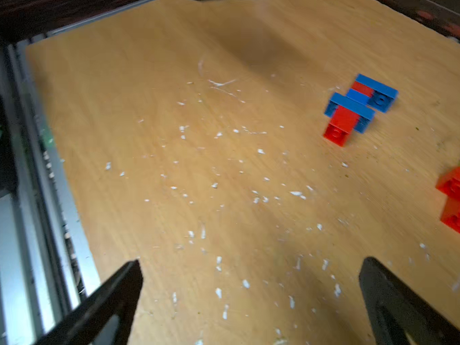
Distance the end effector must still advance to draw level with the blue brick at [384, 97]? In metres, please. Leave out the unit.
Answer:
0.278
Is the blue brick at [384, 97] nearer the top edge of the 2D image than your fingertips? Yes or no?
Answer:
Yes.
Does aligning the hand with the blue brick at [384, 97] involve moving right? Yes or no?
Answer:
Yes.
